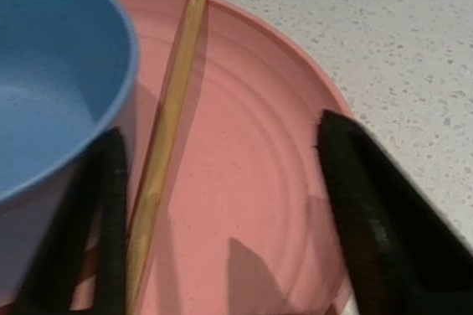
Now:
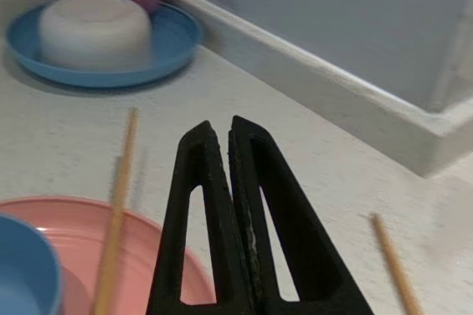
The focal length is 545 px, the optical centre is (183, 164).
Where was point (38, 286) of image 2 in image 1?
[77, 82]
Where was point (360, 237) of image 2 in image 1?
out of view
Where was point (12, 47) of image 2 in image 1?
out of view
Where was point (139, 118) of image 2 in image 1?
out of view
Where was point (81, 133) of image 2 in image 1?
out of view
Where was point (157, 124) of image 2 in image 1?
out of view
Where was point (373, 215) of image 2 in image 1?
out of view
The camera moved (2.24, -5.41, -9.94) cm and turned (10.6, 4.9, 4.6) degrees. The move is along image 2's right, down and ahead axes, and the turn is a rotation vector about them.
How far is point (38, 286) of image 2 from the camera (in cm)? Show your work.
Match in image 1: (77, 82)
Lens distortion: small
Corrected for the turn = (77, 82) rotated by (-10.6, -4.9, -4.6) degrees = (27, 193)
Shift in y = 193 - 286 = -93 px
Pixels from centre = 193 - 164 = 29 px
Depth = (focal length * move down - pixels from centre * move ahead) / shift = (545 * (-5.41) - 29 * (-9.94)) / (-93) = (-2948.45 - (-288.26)) / (-93) = -2660.19 / (-93) = 28.6 cm
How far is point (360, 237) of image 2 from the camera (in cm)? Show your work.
Match in image 1: out of view, so can't triangulate
Estimated depth ~ 36.1 cm
